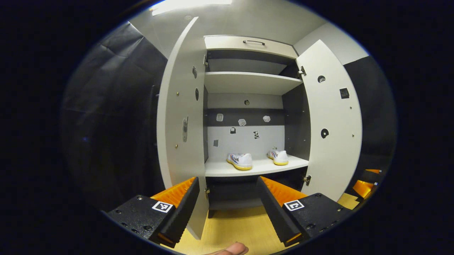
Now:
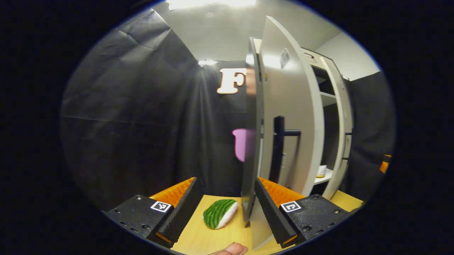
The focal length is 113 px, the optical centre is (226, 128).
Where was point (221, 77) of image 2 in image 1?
hidden
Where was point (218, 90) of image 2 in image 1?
hidden
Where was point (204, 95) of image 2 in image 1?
hidden
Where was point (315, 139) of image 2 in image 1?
[158, 95]
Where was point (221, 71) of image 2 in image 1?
hidden
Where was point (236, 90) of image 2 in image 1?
hidden
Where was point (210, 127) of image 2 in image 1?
hidden
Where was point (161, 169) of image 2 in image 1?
[131, 156]
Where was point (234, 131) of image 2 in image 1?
hidden
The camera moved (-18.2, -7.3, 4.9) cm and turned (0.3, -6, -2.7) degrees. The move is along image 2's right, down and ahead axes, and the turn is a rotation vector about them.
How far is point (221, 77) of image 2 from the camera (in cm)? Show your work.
Match in image 1: hidden, so can't triangulate
Estimated depth ≈ 93.6 cm
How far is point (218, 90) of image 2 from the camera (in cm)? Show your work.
Match in image 1: hidden, so can't triangulate
Estimated depth ≈ 92.1 cm
